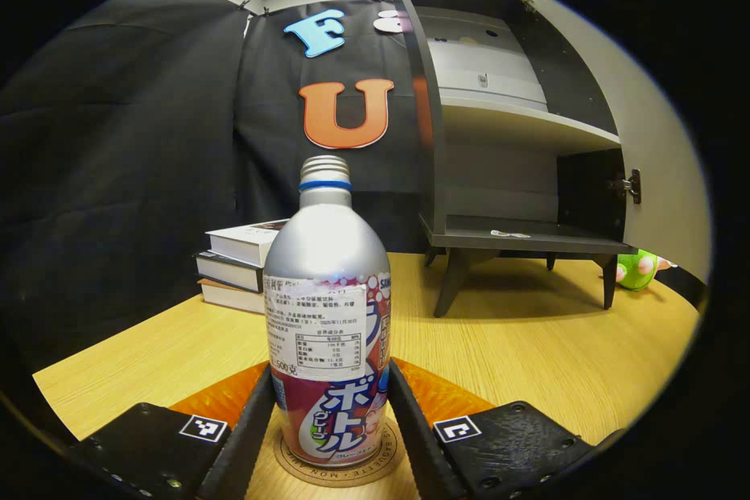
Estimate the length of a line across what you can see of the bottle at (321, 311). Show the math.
Real span ≈ 5.1 cm
Endpoints: (265, 311), (389, 311)
Span in pixels = 389 - 265 = 124 px
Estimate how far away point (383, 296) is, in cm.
10.3
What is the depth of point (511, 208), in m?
0.48
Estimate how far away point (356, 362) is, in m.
0.09
